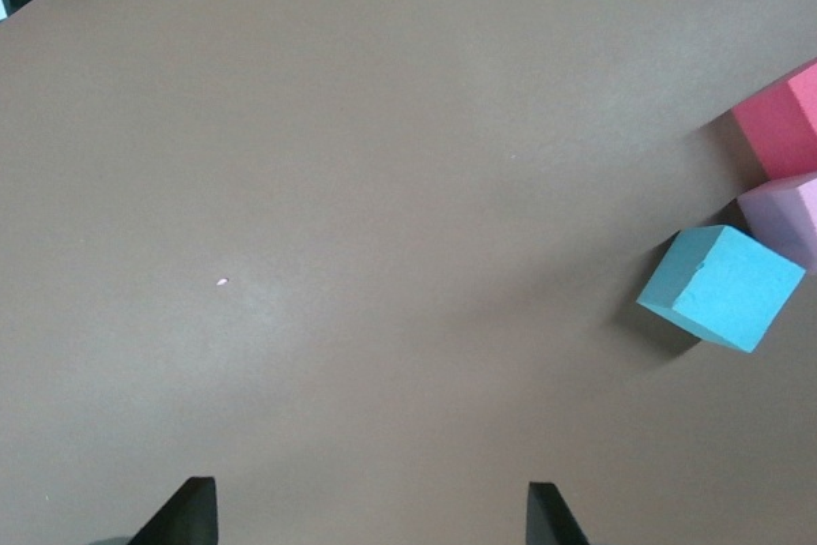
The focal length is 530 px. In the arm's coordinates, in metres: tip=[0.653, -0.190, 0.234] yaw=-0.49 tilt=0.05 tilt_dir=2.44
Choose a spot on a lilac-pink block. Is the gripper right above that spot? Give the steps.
Lilac-pink block: at (790, 214)
Spot straight below the gripper: (407, 366)
Offset right in the image ≈ 0.249 m
Offset up in the image ≈ 0.105 m
Image right, in the arm's axes = (cos(yaw), sin(yaw)) = (cos(-0.49), sin(-0.49)) = (0.882, -0.471)
Image up, in the arm's axes = (-sin(yaw), cos(yaw)) = (0.471, 0.882)
Move = offset right * image right + offset up * image up = 0.249 * (0.882, -0.471) + 0.105 * (0.471, 0.882) = (0.269, -0.025) m
Goal = tip + move = (0.653, -0.190) + (0.269, -0.025) = (0.922, -0.215) m
Length of the move = sqrt(0.269^2 + (-0.025)^2) = 0.270 m
Lined up (within 0.02 m)? 0.270 >= 0.02, so no
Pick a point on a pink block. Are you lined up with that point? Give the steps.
Pink block: at (787, 120)
Spot straight below the gripper: (407, 366)
Offset right in the image ≈ 0.246 m
Offset up in the image ≈ 0.164 m
Image right, in the arm's axes = (cos(yaw), sin(yaw)) = (cos(-0.49), sin(-0.49)) = (0.882, -0.471)
Image up, in the arm's axes = (-sin(yaw), cos(yaw)) = (0.471, 0.882)
Move = offset right * image right + offset up * image up = 0.246 * (0.882, -0.471) + 0.164 * (0.471, 0.882) = (0.294, 0.029) m
Goal = tip + move = (0.653, -0.190) + (0.294, 0.029) = (0.947, -0.161) m
Length of the move = sqrt(0.294^2 + 0.029^2) = 0.295 m
Lined up (within 0.02 m)? 0.295 >= 0.02, so no
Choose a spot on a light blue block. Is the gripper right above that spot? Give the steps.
Light blue block: at (718, 284)
Spot straight below the gripper: (407, 366)
Offset right in the image ≈ 0.198 m
Offset up in the image ≈ 0.062 m
Image right, in the arm's axes = (cos(yaw), sin(yaw)) = (cos(-0.49), sin(-0.49)) = (0.882, -0.471)
Image up, in the arm's axes = (-sin(yaw), cos(yaw)) = (0.471, 0.882)
Move = offset right * image right + offset up * image up = 0.198 * (0.882, -0.471) + 0.062 * (0.471, 0.882) = (0.204, -0.039) m
Goal = tip + move = (0.653, -0.190) + (0.204, -0.039) = (0.857, -0.229) m
Length of the move = sqrt(0.204^2 + (-0.039)^2) = 0.208 m
Lined up (within 0.02 m)? 0.208 >= 0.02, so no
